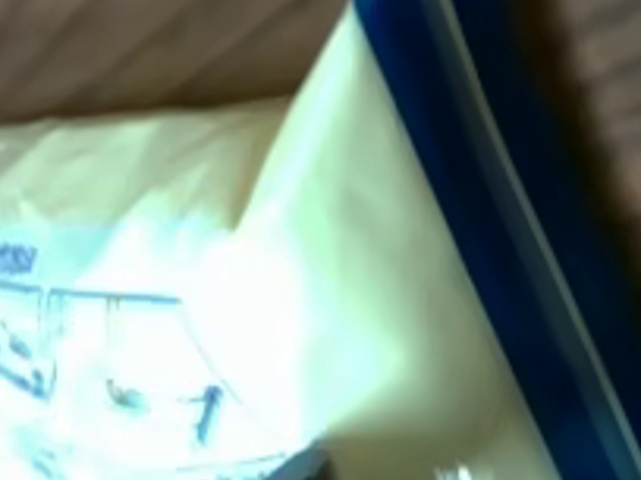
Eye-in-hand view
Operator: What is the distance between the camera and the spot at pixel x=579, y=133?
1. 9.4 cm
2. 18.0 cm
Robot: 1
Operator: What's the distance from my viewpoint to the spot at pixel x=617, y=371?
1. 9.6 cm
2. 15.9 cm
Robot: 1
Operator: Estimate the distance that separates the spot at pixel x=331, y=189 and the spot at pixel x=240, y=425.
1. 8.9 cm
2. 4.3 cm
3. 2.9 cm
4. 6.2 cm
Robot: 2
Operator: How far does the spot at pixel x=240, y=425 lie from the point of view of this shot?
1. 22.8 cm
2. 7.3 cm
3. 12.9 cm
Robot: 3
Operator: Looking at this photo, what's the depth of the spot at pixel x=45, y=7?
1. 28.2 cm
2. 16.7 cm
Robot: 2
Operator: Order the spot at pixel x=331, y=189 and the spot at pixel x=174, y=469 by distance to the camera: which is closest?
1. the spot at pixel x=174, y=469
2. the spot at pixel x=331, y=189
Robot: 2
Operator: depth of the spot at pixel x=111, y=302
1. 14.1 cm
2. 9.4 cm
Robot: 1
